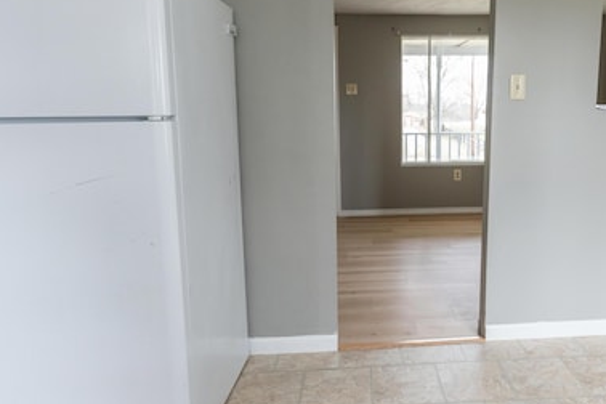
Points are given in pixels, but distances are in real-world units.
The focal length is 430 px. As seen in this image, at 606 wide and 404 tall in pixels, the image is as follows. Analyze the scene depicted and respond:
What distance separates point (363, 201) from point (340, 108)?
113 centimetres

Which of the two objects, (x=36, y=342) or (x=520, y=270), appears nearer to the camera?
(x=36, y=342)

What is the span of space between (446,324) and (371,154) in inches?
112

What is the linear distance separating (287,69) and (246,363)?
4.72ft

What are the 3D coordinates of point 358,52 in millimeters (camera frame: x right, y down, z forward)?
(647, -1711, 4737)

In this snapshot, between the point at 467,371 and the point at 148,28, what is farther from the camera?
the point at 467,371

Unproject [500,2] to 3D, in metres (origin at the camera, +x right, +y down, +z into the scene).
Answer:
(0.95, -0.96, 1.86)

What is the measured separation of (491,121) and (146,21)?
1546 millimetres

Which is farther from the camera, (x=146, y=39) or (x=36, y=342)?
(x=36, y=342)

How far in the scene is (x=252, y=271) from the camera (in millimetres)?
2272

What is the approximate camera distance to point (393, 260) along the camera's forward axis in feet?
11.7

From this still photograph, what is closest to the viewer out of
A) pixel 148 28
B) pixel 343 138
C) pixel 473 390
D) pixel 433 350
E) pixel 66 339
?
pixel 148 28

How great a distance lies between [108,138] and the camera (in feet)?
4.68

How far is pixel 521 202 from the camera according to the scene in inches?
80.9

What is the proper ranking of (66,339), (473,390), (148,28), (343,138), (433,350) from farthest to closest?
(343,138)
(433,350)
(473,390)
(66,339)
(148,28)

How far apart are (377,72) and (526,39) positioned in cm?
297

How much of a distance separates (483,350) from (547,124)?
1205 millimetres

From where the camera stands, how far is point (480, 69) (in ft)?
15.7

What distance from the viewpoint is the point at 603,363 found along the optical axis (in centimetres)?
192

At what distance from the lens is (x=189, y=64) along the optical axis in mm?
1521

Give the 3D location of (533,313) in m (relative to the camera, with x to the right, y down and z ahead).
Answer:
(1.24, 0.60, 2.17)

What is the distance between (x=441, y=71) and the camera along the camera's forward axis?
15.8 feet

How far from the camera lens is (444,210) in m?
5.04
